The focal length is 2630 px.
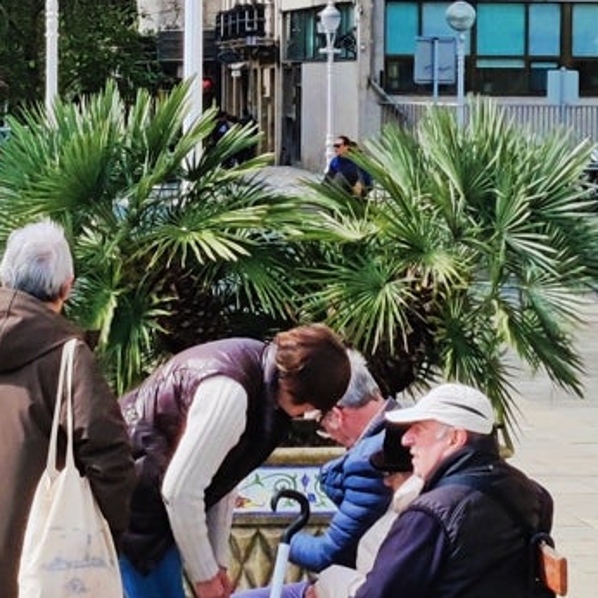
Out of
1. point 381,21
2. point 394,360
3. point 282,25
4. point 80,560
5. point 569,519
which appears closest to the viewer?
point 80,560

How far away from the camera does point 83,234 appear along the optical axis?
367 inches

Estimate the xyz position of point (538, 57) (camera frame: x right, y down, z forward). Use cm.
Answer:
(574, -578, 6334)

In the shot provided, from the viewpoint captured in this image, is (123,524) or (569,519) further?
(569,519)

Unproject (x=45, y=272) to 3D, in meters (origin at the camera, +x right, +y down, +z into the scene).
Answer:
(-0.65, -0.07, 6.69)

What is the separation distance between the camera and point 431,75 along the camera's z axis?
4200cm

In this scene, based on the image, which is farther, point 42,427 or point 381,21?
point 381,21

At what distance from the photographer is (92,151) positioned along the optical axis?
9.26 metres

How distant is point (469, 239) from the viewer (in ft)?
30.8

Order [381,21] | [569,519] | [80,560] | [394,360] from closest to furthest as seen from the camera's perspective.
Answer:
1. [80,560]
2. [394,360]
3. [569,519]
4. [381,21]

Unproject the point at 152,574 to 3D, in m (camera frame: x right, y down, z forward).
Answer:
(-0.40, 0.76, 7.24)

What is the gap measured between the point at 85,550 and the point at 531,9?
57578 millimetres

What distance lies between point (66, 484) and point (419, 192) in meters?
3.29

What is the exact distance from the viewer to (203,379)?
23.1ft

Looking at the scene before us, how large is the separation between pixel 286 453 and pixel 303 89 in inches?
2540

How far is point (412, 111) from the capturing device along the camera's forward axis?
61.6 metres

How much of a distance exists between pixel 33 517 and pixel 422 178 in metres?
3.35

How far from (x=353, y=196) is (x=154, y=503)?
2.81 m

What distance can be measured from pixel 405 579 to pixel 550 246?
3084mm

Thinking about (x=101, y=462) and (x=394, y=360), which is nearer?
(x=101, y=462)

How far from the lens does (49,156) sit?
30.8 feet

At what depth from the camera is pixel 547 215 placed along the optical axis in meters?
9.49

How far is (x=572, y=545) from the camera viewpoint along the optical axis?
473 inches
